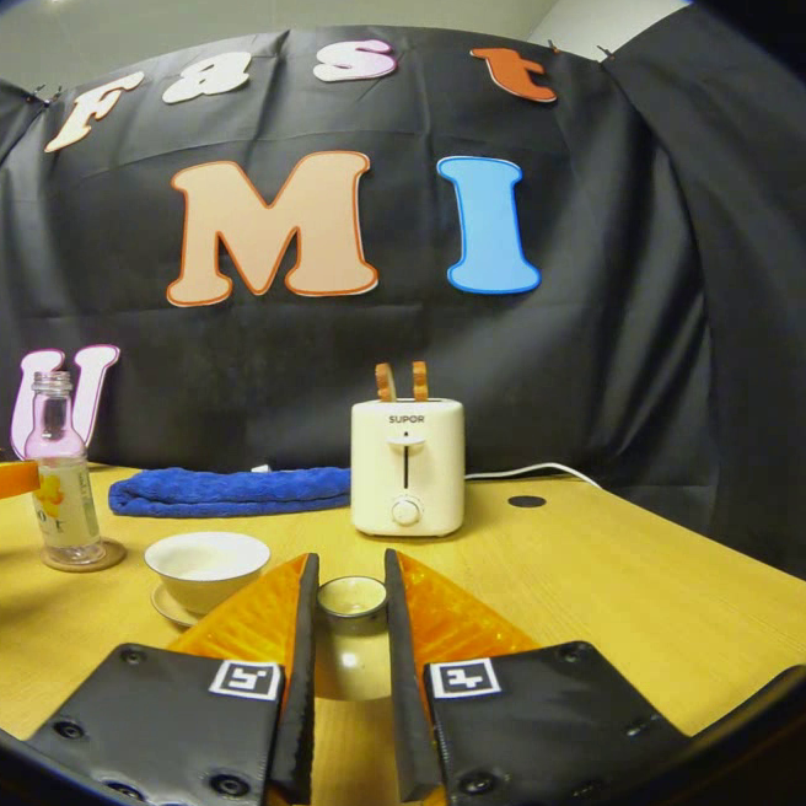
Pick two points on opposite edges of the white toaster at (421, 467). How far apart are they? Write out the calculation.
Actual size ≈ 12.8 cm
Endpoints: (350, 467), (463, 467)
Size in pixels = 463 - 350 = 113 px
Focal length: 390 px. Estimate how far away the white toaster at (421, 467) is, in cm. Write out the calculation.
Depth = focal length × actual size / size in pixels = 390 × 12.8 / 113 = 44.2 cm
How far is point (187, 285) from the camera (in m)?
0.68
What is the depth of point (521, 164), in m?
0.63
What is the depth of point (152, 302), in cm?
69.8
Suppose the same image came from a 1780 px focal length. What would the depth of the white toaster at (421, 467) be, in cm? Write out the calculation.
Depth = focal length × actual size / size in pixels = 1780 × 12.8 / 113 = 201.6 cm
